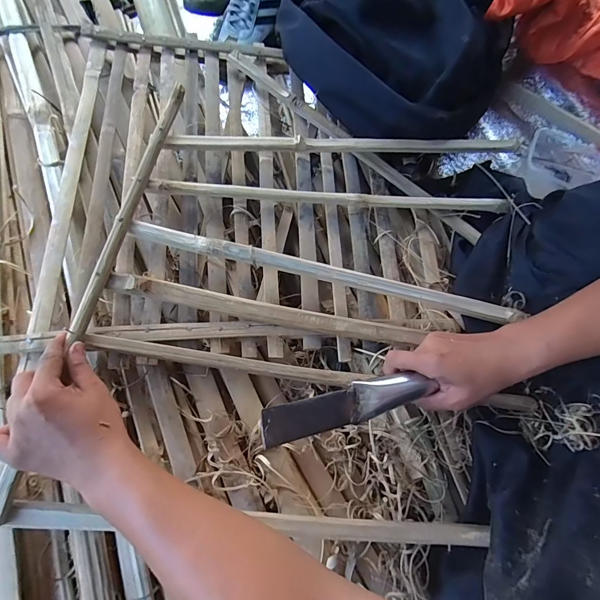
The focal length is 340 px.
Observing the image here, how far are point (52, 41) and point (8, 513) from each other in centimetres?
61.8

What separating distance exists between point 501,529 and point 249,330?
0.33 meters

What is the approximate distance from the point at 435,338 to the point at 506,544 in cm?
21.2

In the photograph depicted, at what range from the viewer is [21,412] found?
0.28 meters

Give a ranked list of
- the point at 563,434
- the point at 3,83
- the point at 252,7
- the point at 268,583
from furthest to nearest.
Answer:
the point at 252,7, the point at 3,83, the point at 563,434, the point at 268,583

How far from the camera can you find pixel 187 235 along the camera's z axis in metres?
0.40

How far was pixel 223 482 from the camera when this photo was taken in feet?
1.22

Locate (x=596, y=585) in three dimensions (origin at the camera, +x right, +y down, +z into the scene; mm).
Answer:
(252, 244, 309)

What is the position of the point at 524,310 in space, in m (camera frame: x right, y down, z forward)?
(0.276, 0.013, 0.436)

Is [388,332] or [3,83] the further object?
[3,83]

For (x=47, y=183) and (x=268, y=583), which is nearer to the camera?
(x=268, y=583)

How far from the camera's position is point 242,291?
1.364 ft

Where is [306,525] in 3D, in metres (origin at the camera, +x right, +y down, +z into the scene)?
(0.005, 0.225, 0.350)

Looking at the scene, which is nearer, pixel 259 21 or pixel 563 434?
pixel 563 434

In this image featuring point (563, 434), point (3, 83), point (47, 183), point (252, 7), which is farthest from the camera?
point (252, 7)

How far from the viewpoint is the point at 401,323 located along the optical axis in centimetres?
43.6

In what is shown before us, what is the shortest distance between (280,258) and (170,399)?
0.20 meters

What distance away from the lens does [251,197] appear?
0.44 meters

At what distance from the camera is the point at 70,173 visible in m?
0.42

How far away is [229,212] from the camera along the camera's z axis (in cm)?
44.4

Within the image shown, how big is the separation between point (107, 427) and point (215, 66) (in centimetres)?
52.7

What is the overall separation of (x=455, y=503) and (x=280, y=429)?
0.25 metres

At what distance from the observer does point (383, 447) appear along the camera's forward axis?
424 millimetres
